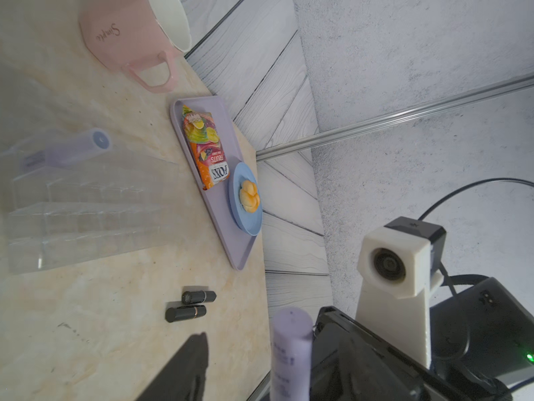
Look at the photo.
Query: distance from fingertips to the pink mug?
A) 0.583 meters
B) 0.171 meters
C) 0.316 meters
Result: C)
Query: What's the distance between the gripper's fingertips and the organizer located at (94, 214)?
A) 0.256 meters
B) 0.173 meters
Result: A)
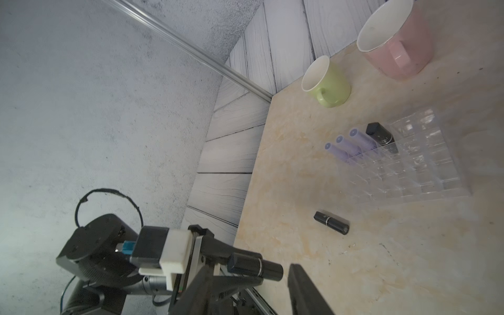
Query: distance from fingertips to the black lipstick located at (255, 268)?
A) 0.130 meters
B) 0.070 meters
Result: A)
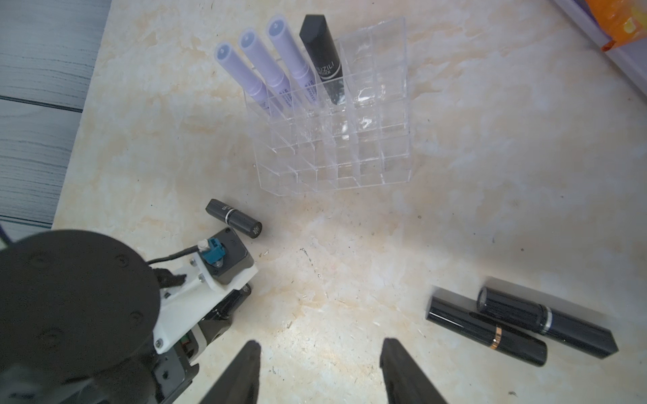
Query: distance from fingertips to the organizer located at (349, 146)?
A) 0.393 meters
B) 0.188 meters
C) 0.272 meters
Result: B)
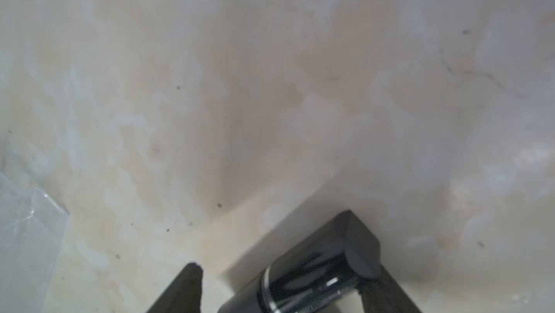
Query: distance from fingertips to the glossy black lipstick located at (319, 257)?
Result: 0.020 meters
